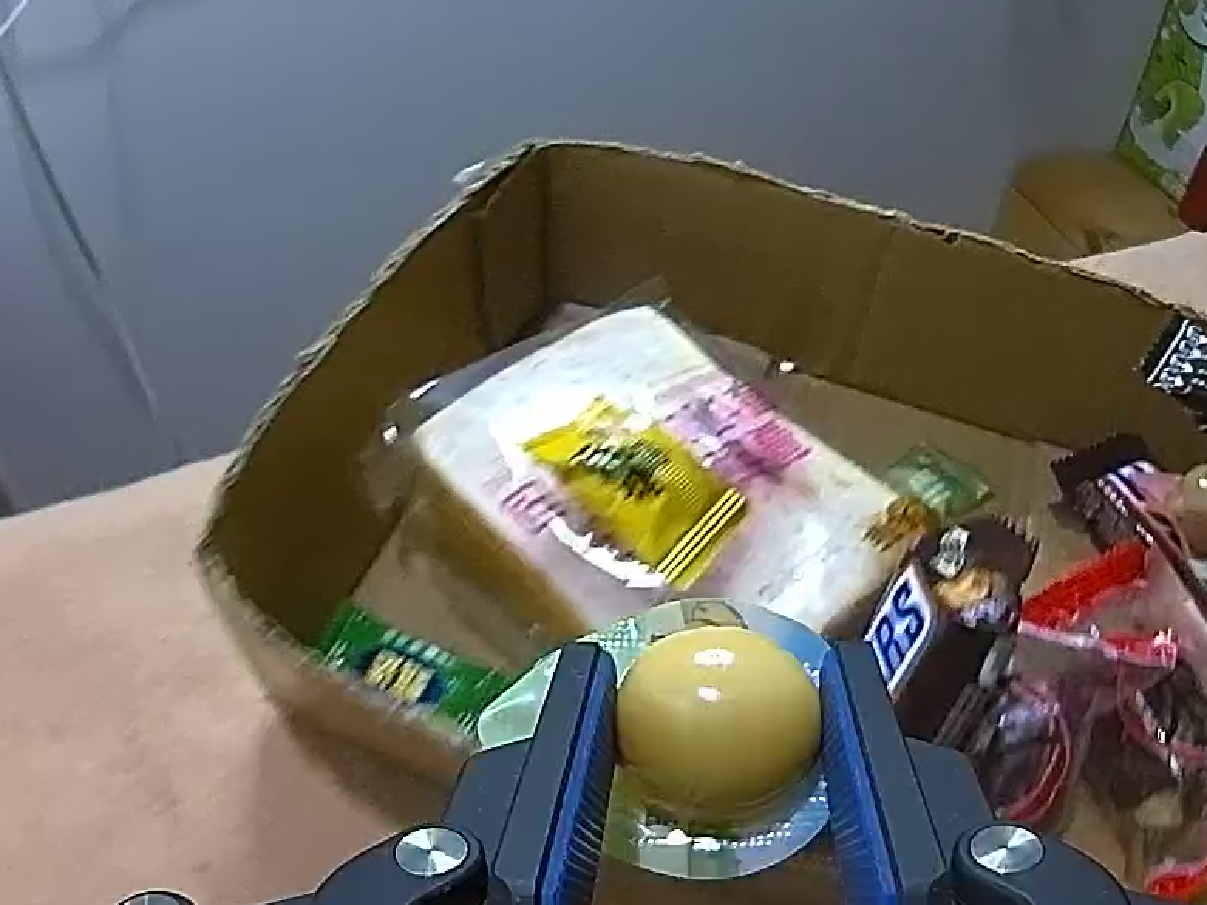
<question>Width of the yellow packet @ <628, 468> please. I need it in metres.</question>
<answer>0.024 metres.</answer>
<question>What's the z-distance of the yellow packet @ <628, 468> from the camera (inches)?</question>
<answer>7.4 inches.</answer>
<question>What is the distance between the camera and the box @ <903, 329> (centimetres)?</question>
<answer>27.3 centimetres.</answer>
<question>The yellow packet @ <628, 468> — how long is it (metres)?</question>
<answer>0.041 metres.</answer>
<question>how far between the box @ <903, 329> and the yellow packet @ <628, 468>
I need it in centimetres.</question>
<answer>11.7 centimetres.</answer>
